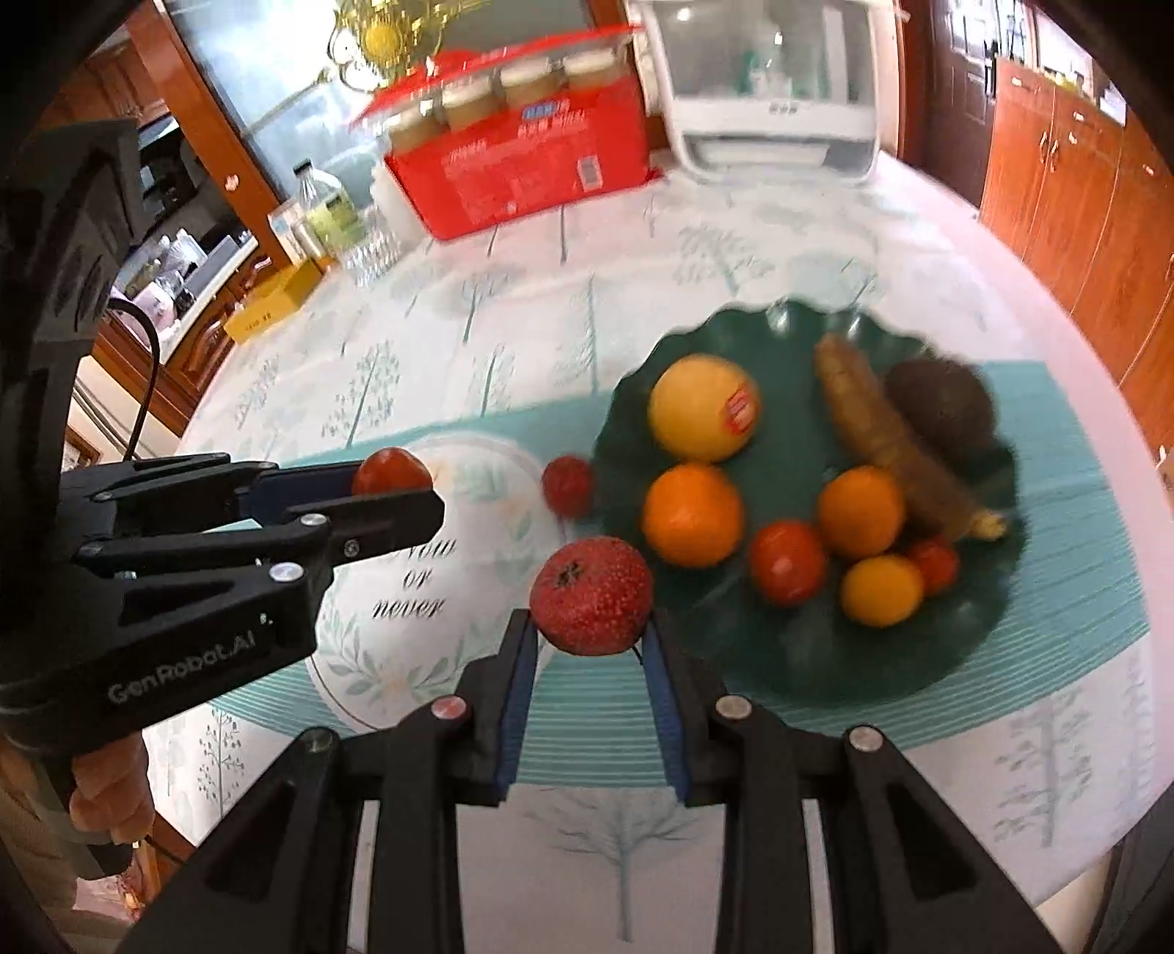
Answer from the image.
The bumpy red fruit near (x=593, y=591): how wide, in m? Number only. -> 0.032
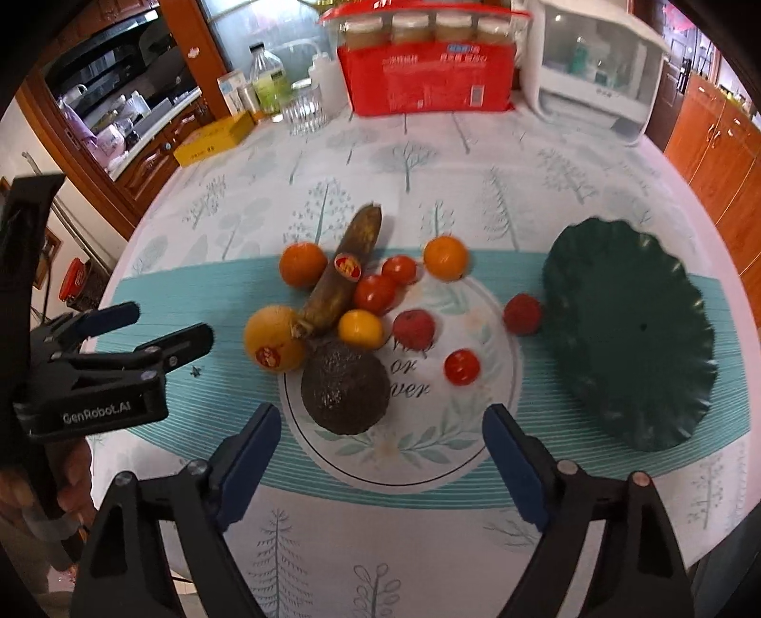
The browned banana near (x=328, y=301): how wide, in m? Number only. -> 0.030
